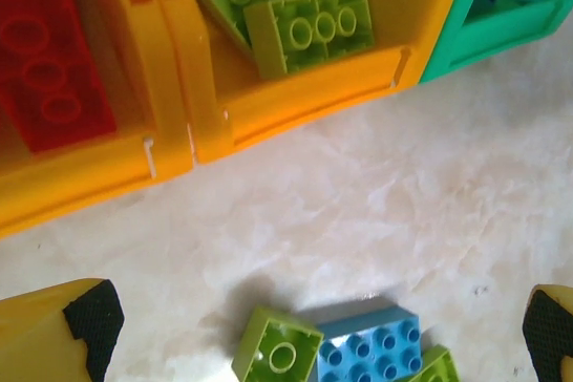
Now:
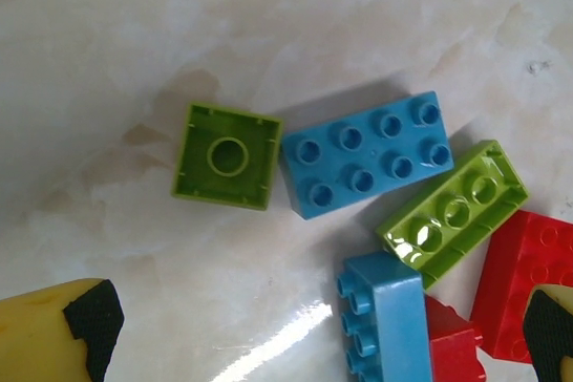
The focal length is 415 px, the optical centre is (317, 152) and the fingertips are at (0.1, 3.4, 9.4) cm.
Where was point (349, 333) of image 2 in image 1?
out of view
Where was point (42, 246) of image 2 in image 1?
out of view
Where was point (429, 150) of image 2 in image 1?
[409, 360]
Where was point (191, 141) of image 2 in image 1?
[261, 345]
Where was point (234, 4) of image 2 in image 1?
[297, 230]
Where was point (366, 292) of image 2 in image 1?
out of view
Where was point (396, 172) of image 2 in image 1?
[385, 375]
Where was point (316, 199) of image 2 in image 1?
out of view
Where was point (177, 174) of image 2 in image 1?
[248, 370]
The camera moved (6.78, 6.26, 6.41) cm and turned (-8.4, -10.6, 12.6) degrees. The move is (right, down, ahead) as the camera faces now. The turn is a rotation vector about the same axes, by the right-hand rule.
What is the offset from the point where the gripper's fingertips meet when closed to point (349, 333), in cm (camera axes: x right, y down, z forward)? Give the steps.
In image 1: out of view, so can't triangulate
Depth ≈ 16.2 cm
Right of the camera = (x − centre x) × depth / focal length = (349 − 317) × 16.2 / 415 = 1.2 cm
Down from the camera = (y − centre y) × depth / focal length = (333 − 152) × 16.2 / 415 = 7.1 cm
From the fingertips = (right, down, depth) − fingertips = (1.2, 7.1, 16.2) − (0.1, 3.4, 9.4) = (1.1, 3.7, 6.8) cm
Would closing now pinch that exact spot? no
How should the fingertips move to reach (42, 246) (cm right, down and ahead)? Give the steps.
In image 1: out of view, so can't triangulate
Depth ≈ 14.4 cm
Right of the camera ≈ -9.7 cm
Down from the camera ≈ 3.3 cm
From the fingertips = (right, down, depth) − fingertips = (-9.7, 3.3, 14.4) − (0.1, 3.4, 9.4) = (-9.8, -0.1, 5.0) cm
Would closing now pinch that exact spot? no
